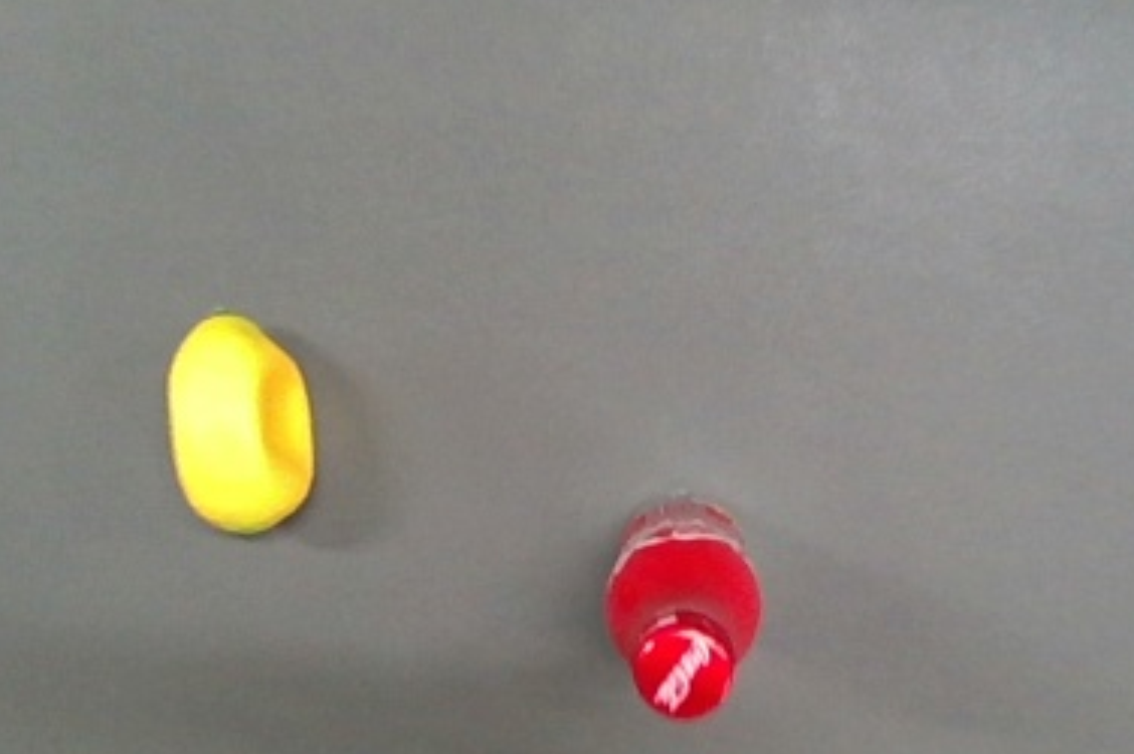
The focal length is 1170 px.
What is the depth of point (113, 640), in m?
0.50
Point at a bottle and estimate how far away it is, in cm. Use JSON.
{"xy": [683, 592], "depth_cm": 34.2}
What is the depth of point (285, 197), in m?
0.47
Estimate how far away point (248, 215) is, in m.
0.47
